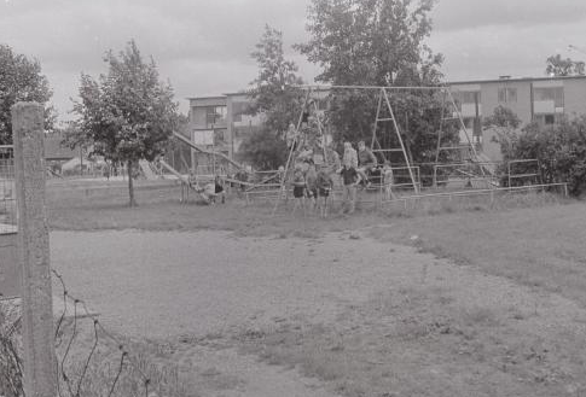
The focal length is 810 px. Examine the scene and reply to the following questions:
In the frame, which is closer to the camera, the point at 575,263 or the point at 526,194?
the point at 575,263

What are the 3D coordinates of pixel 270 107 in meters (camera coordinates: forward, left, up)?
(32.65, 0.92, 3.64)

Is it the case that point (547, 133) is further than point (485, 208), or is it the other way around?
point (547, 133)

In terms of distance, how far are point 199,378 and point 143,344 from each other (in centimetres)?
120

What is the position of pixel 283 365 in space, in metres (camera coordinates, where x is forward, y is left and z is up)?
(6.66, 0.08, -1.36)

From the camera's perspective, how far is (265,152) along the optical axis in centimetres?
4173

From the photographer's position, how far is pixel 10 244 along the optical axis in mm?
7137

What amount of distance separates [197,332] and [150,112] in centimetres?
1989

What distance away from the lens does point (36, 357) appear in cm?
307

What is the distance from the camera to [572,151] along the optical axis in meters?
23.5

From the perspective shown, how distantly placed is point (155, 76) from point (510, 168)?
41.4 feet

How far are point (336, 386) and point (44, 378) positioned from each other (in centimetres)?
322

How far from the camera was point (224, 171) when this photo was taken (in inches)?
1335

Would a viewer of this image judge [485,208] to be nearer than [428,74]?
Yes

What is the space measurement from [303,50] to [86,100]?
23.9ft

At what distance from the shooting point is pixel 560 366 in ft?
20.2

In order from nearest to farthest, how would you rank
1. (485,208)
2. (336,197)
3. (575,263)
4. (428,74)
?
(575,263) < (485,208) < (336,197) < (428,74)

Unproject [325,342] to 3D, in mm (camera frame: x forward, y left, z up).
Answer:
(7208, -290, -1270)

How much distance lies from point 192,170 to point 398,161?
795cm

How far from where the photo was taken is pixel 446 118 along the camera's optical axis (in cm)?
2398

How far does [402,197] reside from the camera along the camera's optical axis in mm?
19757

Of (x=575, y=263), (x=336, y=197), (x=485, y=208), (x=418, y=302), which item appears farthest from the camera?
(x=336, y=197)

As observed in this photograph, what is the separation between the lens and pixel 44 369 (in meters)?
3.08
